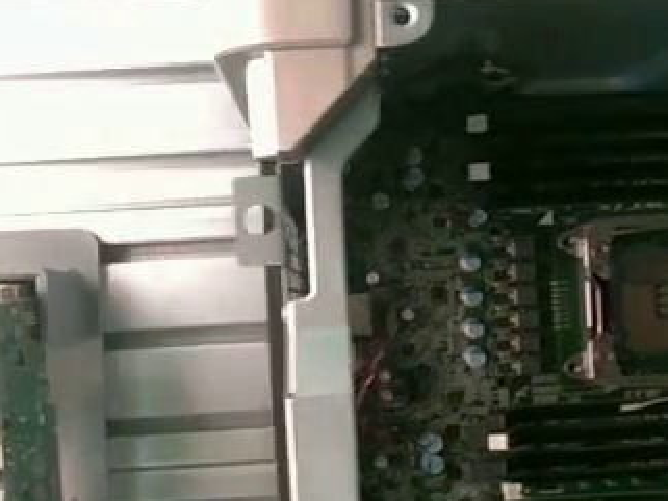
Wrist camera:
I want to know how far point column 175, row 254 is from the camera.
Point column 175, row 254 sits 0.380m from the camera.

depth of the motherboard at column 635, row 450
The camera sees the motherboard at column 635, row 450 at a depth of 0.350m.

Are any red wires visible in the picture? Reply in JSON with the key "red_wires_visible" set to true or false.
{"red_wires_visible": true}

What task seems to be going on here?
Working on or inspecting computer hardware

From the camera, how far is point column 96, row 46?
The scene depth at point column 96, row 46 is 0.385m.

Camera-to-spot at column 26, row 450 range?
Looking through the camera, the spot at column 26, row 450 is about 0.306m away.

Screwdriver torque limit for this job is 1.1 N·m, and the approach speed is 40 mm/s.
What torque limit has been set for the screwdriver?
1.1 N·m

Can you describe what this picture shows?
A close view from above of a dark green circuit board with a processor socket, long slots and round capacitors, beside pale metal panels and a bracket, with part of another green board at the left edge.

